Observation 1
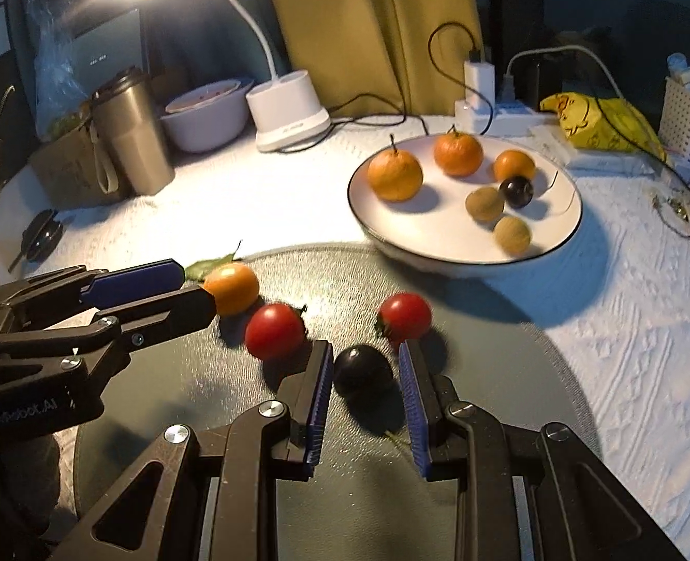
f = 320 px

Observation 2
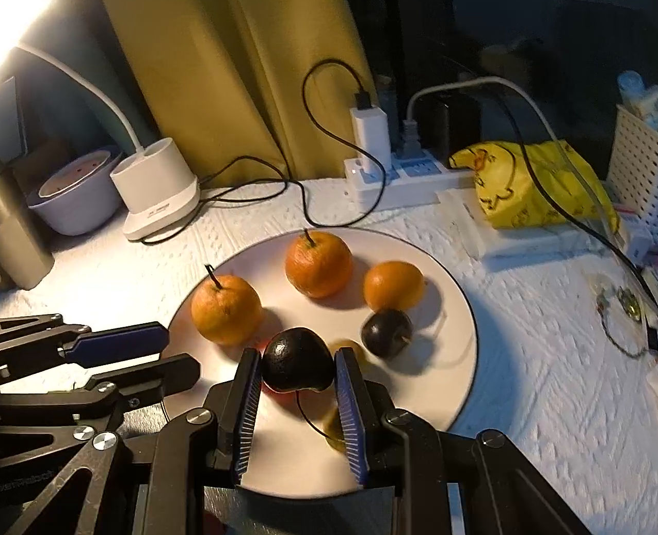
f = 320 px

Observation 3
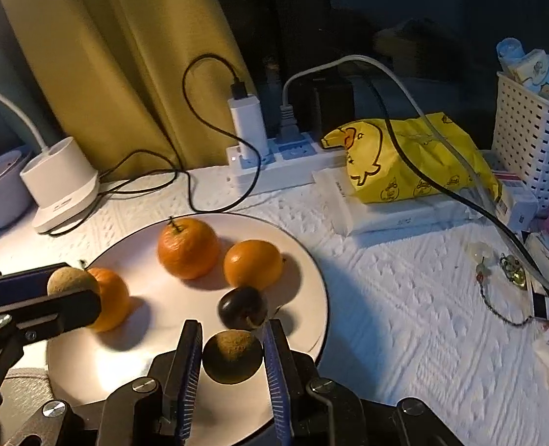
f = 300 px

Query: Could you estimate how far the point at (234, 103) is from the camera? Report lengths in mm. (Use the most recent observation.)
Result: Close to 282 mm.
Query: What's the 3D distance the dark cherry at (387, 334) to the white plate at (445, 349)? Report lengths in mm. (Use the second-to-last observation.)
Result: About 36 mm.
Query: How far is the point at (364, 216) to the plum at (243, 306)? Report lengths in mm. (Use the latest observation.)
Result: Around 116 mm.
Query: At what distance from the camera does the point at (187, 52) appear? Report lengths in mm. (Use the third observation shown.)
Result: Maybe 261 mm.
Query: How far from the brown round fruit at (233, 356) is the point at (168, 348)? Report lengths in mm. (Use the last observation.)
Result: Straight line: 81 mm.
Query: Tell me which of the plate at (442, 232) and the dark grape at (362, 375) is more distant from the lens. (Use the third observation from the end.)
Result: I'd go with the plate.
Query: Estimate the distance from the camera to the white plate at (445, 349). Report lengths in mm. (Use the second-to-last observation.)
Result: Close to 165 mm.
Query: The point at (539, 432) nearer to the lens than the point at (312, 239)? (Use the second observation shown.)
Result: Yes
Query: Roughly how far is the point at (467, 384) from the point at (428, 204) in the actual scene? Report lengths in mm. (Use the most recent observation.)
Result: About 138 mm apart.
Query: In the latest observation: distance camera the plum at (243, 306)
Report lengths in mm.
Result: 159 mm, roughly.
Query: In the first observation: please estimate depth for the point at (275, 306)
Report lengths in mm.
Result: The camera is 168 mm from the point at (275, 306).
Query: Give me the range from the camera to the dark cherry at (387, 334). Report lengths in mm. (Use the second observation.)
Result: About 162 mm from the camera.
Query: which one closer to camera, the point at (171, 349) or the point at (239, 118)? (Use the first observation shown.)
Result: I'd say the point at (171, 349).
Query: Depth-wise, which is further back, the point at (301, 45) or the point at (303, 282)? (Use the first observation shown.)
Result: The point at (301, 45), I'd say.
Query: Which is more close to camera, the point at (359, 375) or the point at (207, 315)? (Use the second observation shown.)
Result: Going with the point at (359, 375).
